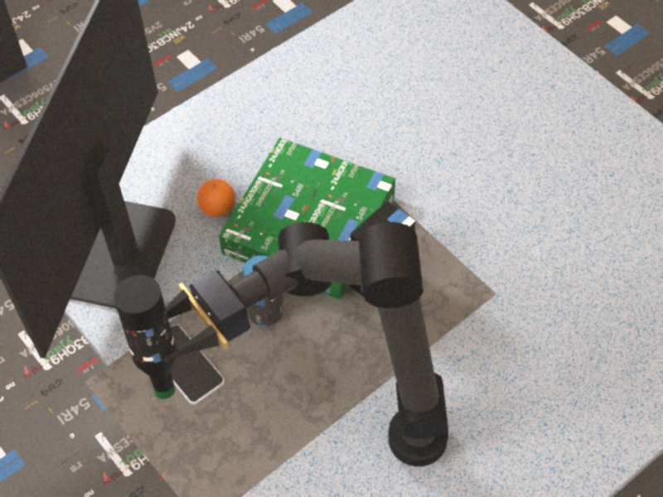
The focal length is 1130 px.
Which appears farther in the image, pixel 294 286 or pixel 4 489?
pixel 4 489

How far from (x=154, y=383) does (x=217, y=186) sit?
21.91 inches

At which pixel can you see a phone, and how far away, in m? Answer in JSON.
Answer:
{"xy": [193, 371], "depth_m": 1.894}

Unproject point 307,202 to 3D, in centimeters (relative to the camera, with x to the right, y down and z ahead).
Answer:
(-4.4, -8.2, 201.6)

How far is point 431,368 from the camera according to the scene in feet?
5.23

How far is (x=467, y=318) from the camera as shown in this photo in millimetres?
1951

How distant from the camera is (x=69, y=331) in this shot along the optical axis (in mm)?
2743

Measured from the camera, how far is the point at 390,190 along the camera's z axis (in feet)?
6.70

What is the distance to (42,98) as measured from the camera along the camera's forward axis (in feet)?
10.34

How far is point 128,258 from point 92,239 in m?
0.13

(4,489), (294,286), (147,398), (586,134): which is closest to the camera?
(294,286)

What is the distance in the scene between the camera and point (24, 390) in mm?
2658

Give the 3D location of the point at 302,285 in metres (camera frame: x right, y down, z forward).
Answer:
(-0.040, 0.052, 1.581)

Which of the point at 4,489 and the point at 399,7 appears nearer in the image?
the point at 399,7

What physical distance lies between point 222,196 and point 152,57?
1.32 metres

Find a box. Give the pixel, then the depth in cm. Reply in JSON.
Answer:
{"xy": [302, 197], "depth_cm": 202.2}

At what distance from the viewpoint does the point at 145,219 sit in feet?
6.77

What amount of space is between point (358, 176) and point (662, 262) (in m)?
0.56

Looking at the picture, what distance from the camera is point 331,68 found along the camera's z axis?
227.2 cm
